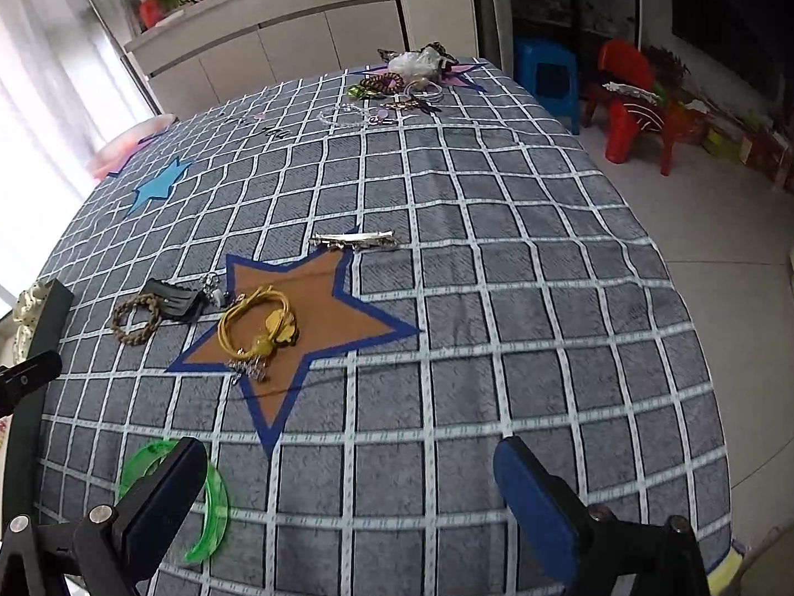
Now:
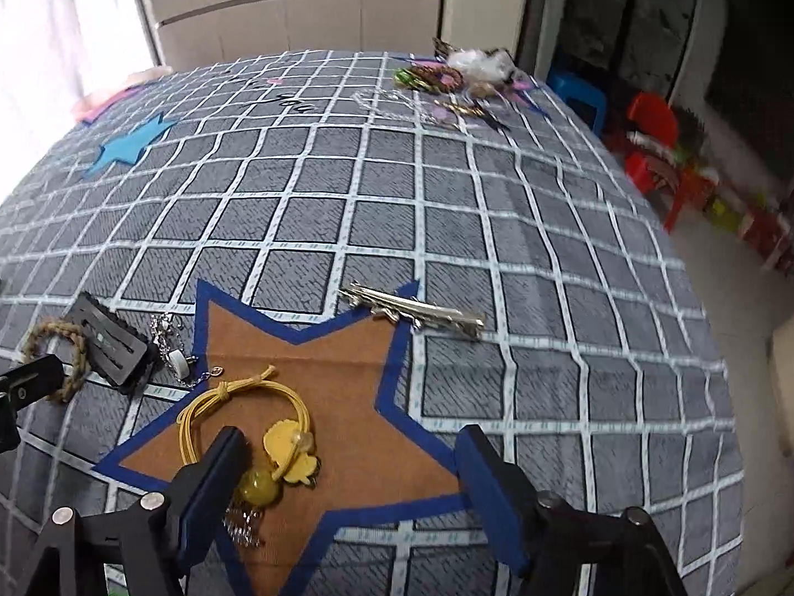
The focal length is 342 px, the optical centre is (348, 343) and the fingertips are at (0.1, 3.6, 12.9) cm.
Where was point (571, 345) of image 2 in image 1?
[471, 240]
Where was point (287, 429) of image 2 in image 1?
[277, 313]
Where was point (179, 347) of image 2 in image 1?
[218, 291]
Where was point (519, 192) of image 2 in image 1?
[438, 154]
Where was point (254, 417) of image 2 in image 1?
[261, 314]
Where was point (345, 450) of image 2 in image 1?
[315, 321]
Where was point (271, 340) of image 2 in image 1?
[271, 274]
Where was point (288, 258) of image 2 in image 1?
[279, 231]
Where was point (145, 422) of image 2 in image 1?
[199, 335]
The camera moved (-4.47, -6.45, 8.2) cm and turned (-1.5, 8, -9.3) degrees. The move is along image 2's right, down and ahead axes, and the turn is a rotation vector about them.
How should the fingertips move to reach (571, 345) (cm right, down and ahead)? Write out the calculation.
Match in image 1: (471, 240)
Lens distortion: too large to triangulate
Depth ≈ 13.9 cm
Right of the camera ≈ 10.7 cm
Down from the camera ≈ 0.1 cm
From the fingertips = (right, down, depth) - fingertips = (10.7, 0.1, 13.9) - (0.1, 3.6, 12.9) = (10.6, -3.5, 1.0) cm
Would the fingertips close on that exact spot? no
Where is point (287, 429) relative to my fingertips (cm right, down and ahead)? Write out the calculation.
Match in image 1: (277, 313)
Lens distortion: small
Corrected for the turn = (277, 313) rotated by (1.5, -8, 9.3) degrees = (232, 287)
Disparity in y = 287 - 429 = -142 px
Pixels from centre = 287 - 343 = -56 px
Depth = (focal length · move down - pixels from centre · move ahead) / disparity = (342 · (-6.45) - (-56) · 8.2) / (-142) = (-2205.9 - (-459.2)) / (-142) = -1746.7 / (-142) = 12.3 cm
Right of the camera ≈ -2.3 cm
Down from the camera ≈ 3.2 cm
From the fingertips = (right, down, depth) - fingertips = (-2.3, 3.2, 12.3) - (0.1, 3.6, 12.9) = (-2.4, -0.4, -0.6) cm
Would the fingertips close on that exact spot? maybe
